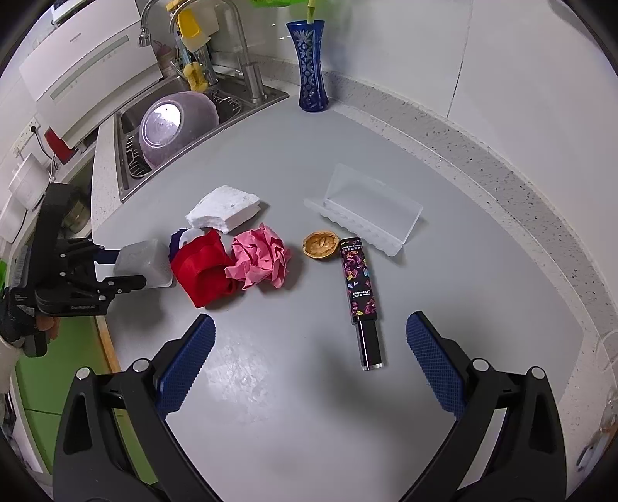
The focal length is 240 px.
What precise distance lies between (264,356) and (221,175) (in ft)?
0.845

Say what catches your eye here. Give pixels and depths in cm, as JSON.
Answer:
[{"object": "tube", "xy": [361, 294], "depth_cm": 20.6}, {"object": "red cloth", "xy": [201, 267], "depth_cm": 19.7}]

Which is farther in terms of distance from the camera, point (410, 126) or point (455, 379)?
point (410, 126)

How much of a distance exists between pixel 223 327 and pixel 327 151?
0.273 meters

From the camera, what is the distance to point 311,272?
243 mm

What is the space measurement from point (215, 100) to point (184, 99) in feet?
0.416

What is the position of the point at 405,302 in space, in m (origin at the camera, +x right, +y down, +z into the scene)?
(0.096, 0.053, 0.219)

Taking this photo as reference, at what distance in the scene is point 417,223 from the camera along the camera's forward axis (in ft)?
0.851

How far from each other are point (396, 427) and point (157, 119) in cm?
62.3

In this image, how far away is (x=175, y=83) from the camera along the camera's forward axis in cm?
71.1

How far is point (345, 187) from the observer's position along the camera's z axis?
291 mm

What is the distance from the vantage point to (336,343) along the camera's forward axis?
20.8cm

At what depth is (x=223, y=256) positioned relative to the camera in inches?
8.39

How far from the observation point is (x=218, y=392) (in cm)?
19.0

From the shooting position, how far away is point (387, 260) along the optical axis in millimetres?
241

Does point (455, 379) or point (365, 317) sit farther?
point (365, 317)

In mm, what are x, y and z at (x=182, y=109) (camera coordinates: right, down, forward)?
(-255, -283, 367)

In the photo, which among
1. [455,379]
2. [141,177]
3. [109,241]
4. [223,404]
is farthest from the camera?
[141,177]
